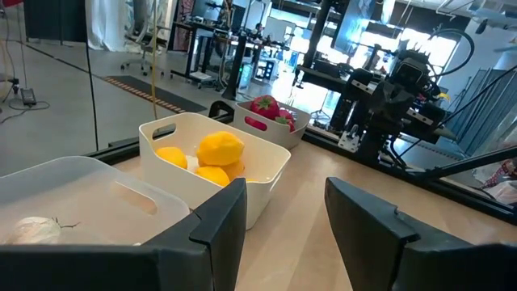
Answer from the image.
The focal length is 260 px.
[request] to point at the whitish garlic bulb @ (x=36, y=229) how must the gripper move in left right and up down
Tell me briefly.
[reply] 225 mm left and 103 mm down.
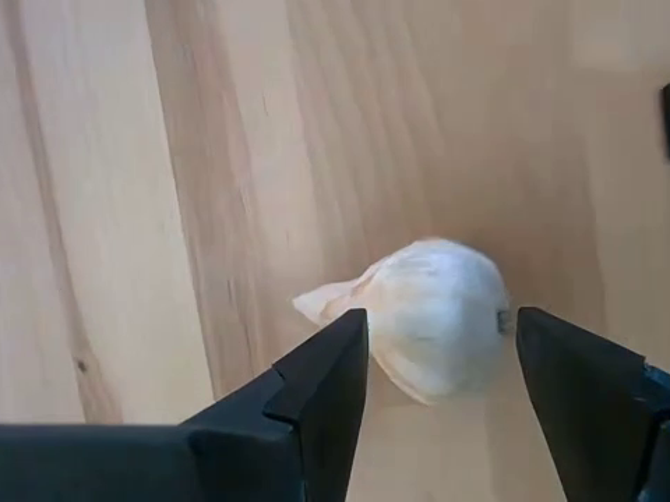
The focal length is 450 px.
[request] to point at the whitish garlic bulb how must the gripper move in left right and up down
Tell me briefly.
[reply] 2 mm left and 5 mm up.
